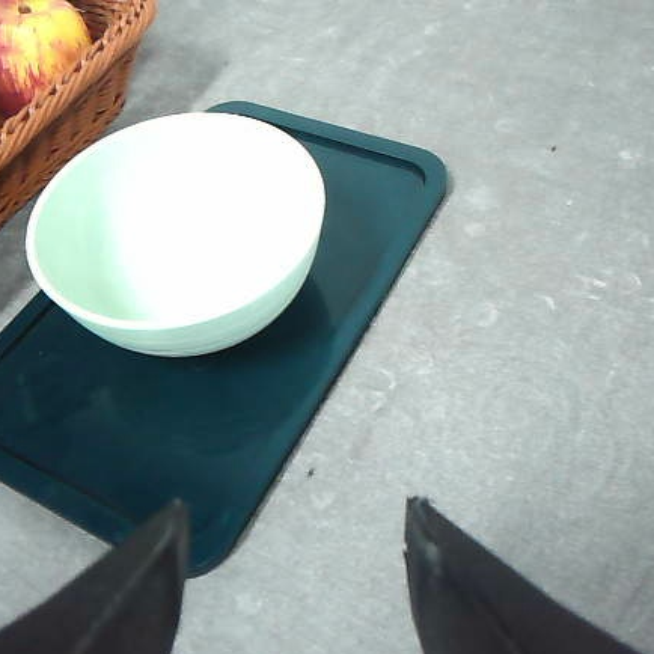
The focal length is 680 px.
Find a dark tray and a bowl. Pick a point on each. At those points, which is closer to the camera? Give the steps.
Dark tray: pixel (101, 430), depth ≈ 31.3 cm
Bowl: pixel (171, 237), depth ≈ 35.3 cm
Compare the depths: 31.3 < 35.3
Answer: dark tray
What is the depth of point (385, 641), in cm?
25.6
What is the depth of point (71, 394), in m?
0.326
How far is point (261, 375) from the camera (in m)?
0.320
